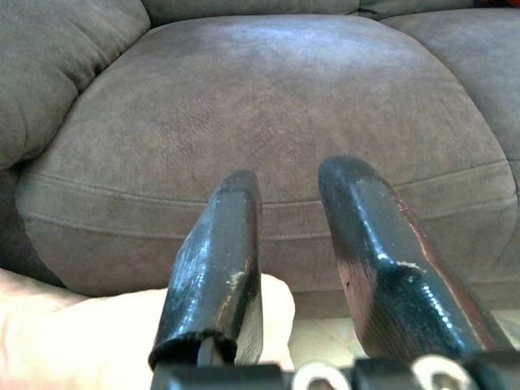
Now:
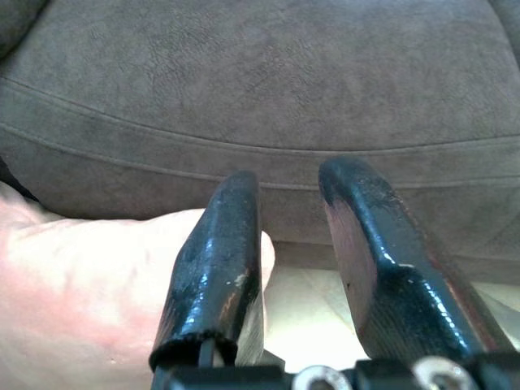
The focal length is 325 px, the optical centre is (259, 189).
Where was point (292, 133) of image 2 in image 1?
[293, 188]
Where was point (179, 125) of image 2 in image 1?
[192, 194]
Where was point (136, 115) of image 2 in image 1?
[154, 191]
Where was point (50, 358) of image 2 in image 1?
out of view
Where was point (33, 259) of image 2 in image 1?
[63, 339]
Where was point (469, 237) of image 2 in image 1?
[474, 262]
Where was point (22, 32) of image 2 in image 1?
[53, 134]
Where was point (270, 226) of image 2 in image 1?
[286, 277]
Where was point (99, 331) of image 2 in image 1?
out of view
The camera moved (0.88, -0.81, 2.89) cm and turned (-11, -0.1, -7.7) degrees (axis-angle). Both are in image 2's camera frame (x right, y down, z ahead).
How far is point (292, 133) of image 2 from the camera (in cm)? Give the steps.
In image 1: (293, 188)
Lens distortion: small
Corrected for the turn = (293, 188) rotated by (11, 0.1, 7.7) degrees = (298, 130)
Shift in x = 298 - 292 = 6 px, too small to triangulate
Depth by eye ≈ 27.9 cm
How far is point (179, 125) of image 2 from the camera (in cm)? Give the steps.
In image 1: (192, 194)
Lens distortion: small
Corrected for the turn = (192, 194) rotated by (11, 0.1, 7.7) degrees = (196, 122)
Shift in x = 196 - 179 = 17 px
Pixels from centre = 196 - 259 = -63 px
Depth = (focal length · move right - pixels from centre · move ahead) / shift = (325 · 0.88 - (-63) · 2.89) / 17 = (286 - (-182.07)) / 17 = 468.07 / 17 = 27.5 cm
